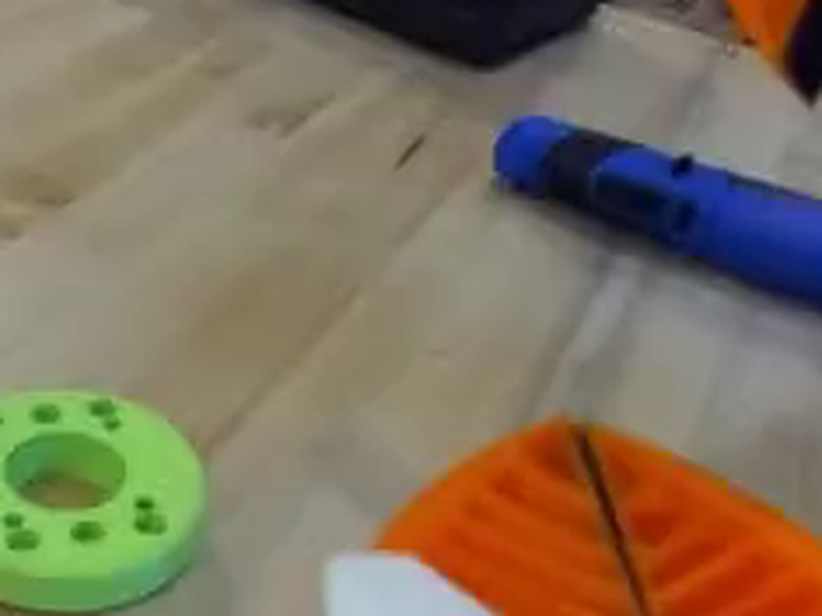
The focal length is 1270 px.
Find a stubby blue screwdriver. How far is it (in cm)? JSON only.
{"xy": [711, 208], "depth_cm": 59.6}
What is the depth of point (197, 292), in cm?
52.9
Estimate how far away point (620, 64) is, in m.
0.83
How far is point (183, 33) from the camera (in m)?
0.76
